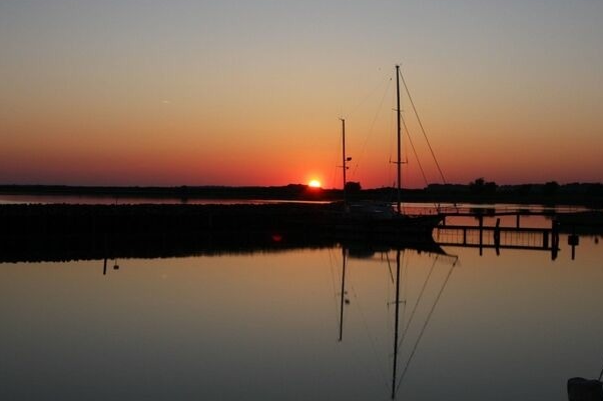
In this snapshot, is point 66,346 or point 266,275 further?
point 266,275

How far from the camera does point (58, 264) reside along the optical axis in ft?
112

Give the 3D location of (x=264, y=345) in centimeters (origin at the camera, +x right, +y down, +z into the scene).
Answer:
(-89, 352, 1748)

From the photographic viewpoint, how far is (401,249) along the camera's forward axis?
45866 mm

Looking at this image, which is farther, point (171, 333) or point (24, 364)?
point (171, 333)

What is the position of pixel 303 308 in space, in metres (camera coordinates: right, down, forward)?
(0.05, 3.53, 23.53)

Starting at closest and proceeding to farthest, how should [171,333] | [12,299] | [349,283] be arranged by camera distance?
[171,333], [12,299], [349,283]

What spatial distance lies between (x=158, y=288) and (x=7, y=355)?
11005 mm

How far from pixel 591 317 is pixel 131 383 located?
1458 centimetres

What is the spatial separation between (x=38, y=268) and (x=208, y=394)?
70.8 ft

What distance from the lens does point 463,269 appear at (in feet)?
115

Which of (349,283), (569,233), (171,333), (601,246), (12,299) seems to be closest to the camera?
(171,333)

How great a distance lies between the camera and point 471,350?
56.5 ft

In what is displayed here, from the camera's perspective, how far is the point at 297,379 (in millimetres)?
14518

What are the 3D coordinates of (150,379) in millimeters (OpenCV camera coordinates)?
(-2960, 3521, 14159)

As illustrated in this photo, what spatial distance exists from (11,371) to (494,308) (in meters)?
14.9

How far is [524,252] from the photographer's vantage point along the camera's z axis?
43.3 metres

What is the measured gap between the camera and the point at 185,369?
14977 mm

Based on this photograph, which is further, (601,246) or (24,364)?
(601,246)

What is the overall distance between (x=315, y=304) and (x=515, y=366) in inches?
380

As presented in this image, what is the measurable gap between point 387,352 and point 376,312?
20.0 feet

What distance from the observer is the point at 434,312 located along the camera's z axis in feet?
75.7

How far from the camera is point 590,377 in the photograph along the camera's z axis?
49.0 ft
